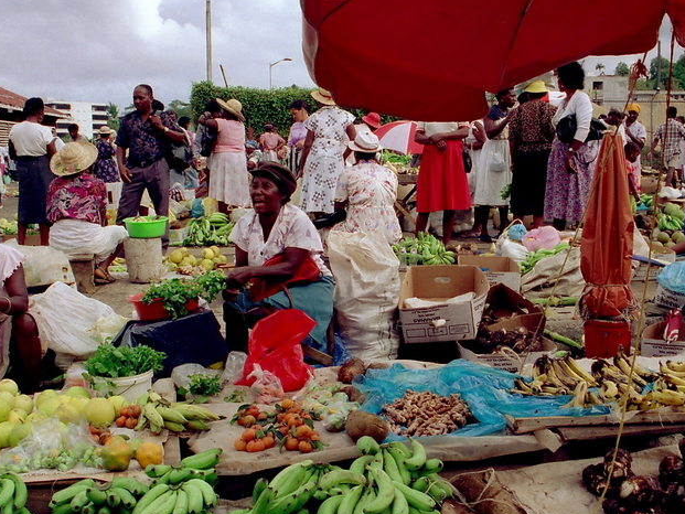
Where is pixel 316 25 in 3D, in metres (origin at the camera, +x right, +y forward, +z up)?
(-0.09, 2.55, 0.80)

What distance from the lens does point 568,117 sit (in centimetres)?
750

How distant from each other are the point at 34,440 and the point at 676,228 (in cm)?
874

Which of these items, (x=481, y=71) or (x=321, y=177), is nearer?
(x=481, y=71)

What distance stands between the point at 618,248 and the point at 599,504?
206 cm

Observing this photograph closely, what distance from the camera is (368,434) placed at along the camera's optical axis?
3706 millimetres

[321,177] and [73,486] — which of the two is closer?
[73,486]

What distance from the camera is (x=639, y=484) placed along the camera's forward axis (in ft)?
10.5

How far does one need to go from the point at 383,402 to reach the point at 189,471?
1.36 m

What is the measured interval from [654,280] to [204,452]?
5543 millimetres

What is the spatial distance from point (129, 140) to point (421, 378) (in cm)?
502

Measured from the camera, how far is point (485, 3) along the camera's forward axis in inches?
104

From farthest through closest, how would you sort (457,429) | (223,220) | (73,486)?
(223,220) > (457,429) > (73,486)

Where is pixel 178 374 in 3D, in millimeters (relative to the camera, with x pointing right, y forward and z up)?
(-1019, 4538, -728)

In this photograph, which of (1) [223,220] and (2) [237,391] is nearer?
(2) [237,391]

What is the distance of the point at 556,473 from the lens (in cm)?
361

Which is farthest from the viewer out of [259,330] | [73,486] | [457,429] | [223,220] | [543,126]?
[223,220]

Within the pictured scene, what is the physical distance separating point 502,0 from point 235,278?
282cm

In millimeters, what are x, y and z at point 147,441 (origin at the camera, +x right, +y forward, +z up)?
(-959, 3590, -907)

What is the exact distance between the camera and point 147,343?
471 cm

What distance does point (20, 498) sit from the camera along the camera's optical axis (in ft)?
9.85

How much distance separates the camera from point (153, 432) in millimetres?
3746

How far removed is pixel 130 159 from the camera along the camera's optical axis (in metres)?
8.17
